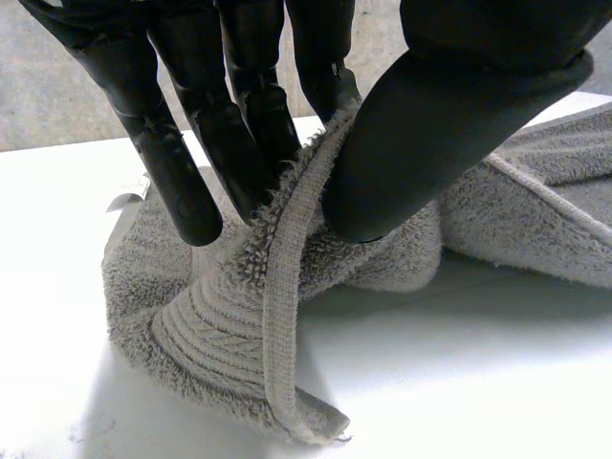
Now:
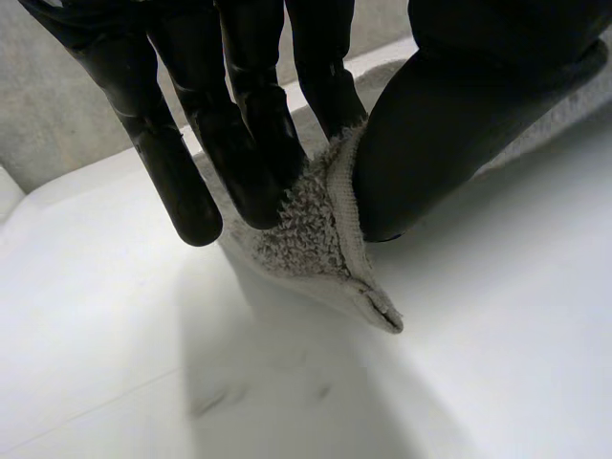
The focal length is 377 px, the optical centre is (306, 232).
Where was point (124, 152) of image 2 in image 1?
[65, 147]
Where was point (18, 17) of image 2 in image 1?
out of view
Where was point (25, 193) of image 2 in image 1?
out of view
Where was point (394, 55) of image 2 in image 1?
hidden
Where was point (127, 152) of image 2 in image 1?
[68, 147]
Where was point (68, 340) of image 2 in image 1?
out of view
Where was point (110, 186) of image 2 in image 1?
[29, 180]
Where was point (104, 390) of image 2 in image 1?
out of view
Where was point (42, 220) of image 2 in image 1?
out of view
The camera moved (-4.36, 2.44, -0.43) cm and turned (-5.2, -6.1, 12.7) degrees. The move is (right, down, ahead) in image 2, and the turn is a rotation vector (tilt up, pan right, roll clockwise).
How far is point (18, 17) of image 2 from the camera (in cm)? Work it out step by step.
Same point in image 1: out of view, so can't triangulate
Depth ≈ 52.0 cm
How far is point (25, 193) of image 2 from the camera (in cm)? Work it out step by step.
Same point in image 1: out of view, so can't triangulate
Depth ≈ 60.8 cm
